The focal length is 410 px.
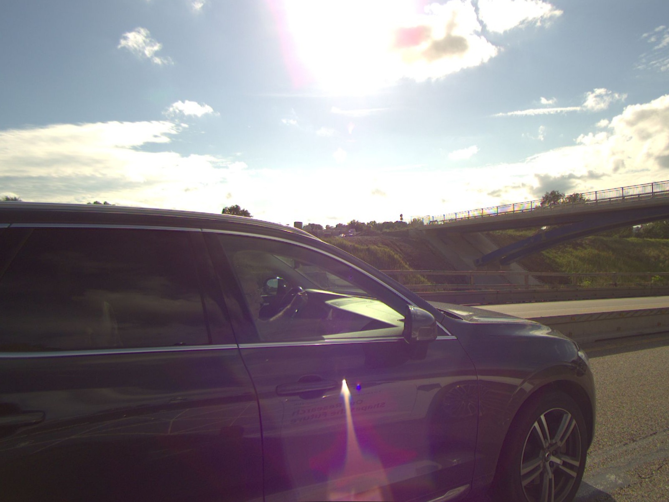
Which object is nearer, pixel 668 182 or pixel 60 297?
pixel 60 297

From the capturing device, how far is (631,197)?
36.4m

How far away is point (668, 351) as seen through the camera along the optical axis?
6.38 metres

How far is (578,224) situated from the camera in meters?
43.8

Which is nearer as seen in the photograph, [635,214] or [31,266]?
[31,266]

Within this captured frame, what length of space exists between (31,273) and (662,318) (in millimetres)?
10870

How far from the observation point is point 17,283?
59.3 inches

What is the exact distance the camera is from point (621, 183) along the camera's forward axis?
3729 cm

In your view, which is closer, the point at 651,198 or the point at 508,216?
the point at 651,198

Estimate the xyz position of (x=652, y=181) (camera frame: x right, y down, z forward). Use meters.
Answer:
(28.11, -5.87, 35.28)

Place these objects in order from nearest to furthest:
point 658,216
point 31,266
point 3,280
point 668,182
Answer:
point 3,280
point 31,266
point 668,182
point 658,216

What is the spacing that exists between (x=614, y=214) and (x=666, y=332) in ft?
129

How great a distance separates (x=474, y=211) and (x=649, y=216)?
745 inches

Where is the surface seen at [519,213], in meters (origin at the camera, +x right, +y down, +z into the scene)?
(21.82, -4.25, 47.50)

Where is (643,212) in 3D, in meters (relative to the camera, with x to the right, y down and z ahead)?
(29.56, -3.50, 38.20)

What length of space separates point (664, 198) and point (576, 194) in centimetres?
810

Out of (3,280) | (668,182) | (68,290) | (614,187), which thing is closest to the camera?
(3,280)

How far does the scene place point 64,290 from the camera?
2140mm

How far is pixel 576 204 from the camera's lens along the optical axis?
1626 inches

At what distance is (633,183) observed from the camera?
3664 cm

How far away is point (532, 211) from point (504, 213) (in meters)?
3.84

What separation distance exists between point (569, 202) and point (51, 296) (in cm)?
4813

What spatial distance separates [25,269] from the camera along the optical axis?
5.36 feet
